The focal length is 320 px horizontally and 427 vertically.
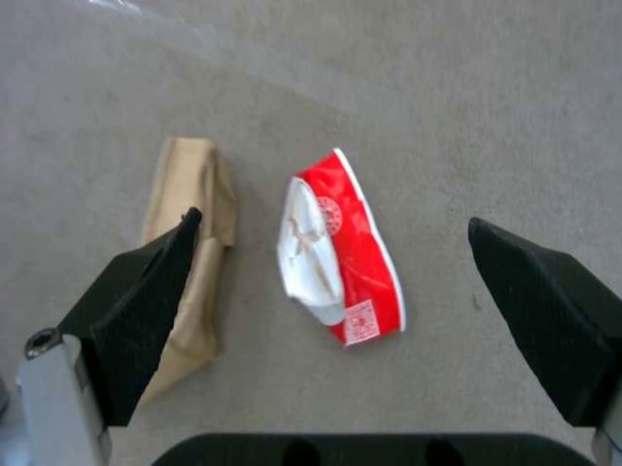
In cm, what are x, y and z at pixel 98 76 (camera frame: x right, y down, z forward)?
(-27.4, -15.4, 40.3)

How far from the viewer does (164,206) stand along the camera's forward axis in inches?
12.27

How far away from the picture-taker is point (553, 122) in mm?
421

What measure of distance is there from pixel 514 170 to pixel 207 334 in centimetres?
38.5

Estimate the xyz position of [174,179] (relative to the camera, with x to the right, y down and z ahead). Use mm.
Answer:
(-138, -42, 317)

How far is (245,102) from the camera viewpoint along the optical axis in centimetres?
40.4

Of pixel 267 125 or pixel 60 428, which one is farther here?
pixel 267 125

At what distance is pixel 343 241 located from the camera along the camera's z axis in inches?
13.01

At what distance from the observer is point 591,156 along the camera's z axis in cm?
40.8

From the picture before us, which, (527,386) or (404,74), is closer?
(527,386)

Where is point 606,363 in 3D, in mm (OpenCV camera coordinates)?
(64, 21, 69)

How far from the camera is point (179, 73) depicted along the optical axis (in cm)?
41.2

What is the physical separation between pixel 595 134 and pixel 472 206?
0.206 m

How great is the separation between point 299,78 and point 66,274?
1.039 ft

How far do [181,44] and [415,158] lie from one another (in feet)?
1.084

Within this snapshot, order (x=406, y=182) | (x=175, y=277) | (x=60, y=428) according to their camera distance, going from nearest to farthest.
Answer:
(x=60, y=428) → (x=175, y=277) → (x=406, y=182)

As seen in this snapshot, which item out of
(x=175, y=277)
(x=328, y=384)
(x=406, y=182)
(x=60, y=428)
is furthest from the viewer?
(x=406, y=182)

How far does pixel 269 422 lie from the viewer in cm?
29.4

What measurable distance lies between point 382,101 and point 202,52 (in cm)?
24.6

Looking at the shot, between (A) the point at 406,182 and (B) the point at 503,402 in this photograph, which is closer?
(B) the point at 503,402

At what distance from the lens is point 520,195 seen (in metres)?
0.383

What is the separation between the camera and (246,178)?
37.1 centimetres

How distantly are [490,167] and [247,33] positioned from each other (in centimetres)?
34.8
